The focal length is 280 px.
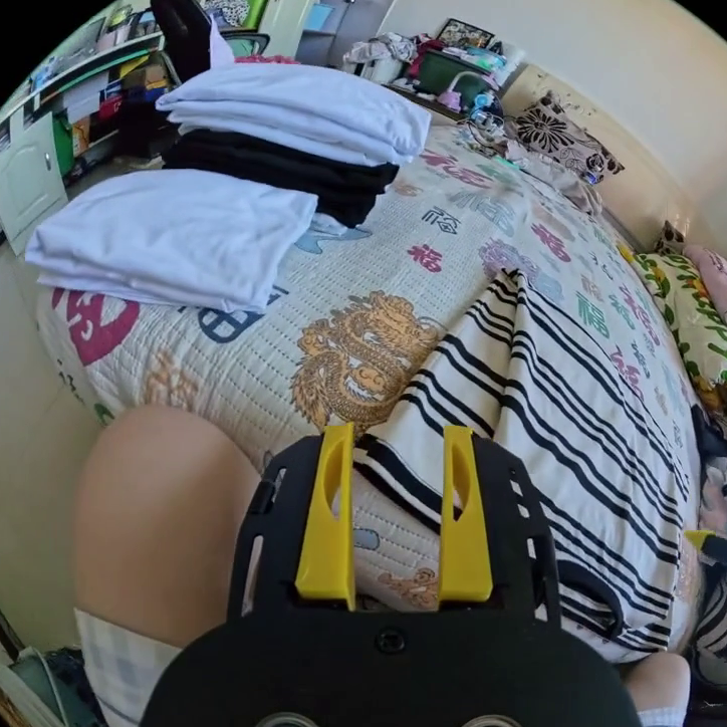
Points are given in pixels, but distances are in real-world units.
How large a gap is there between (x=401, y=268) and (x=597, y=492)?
364 millimetres

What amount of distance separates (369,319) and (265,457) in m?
0.16

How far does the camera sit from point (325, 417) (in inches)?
8.67

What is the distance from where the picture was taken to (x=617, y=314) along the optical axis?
19.97 inches

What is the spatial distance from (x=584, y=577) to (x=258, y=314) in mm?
429

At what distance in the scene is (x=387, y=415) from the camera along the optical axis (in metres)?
0.24

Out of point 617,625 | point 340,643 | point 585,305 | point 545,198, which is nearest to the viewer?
point 340,643

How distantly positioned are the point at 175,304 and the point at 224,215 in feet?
0.32

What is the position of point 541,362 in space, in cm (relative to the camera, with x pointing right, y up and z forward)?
(21.2, 0.8, 29.8)

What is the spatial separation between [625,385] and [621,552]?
274mm

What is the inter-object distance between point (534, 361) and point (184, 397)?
14.30 inches

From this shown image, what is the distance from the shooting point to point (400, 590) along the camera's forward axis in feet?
0.60

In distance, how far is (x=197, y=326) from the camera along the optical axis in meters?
0.23

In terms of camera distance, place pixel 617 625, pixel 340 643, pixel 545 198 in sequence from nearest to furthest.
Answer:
pixel 340 643
pixel 617 625
pixel 545 198

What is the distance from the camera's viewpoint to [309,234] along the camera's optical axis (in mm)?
345

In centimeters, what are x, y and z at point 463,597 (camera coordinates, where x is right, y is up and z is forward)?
(2.3, -5.4, 4.8)

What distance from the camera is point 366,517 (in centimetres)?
20.1

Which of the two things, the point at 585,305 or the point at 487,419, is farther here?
the point at 585,305

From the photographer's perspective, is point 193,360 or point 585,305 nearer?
point 193,360

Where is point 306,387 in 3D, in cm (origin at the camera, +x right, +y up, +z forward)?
(-4.6, -1.8, 22.6)

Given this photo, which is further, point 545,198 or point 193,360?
point 545,198

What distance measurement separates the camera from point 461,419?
0.798 ft

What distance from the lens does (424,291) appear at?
12.84 inches
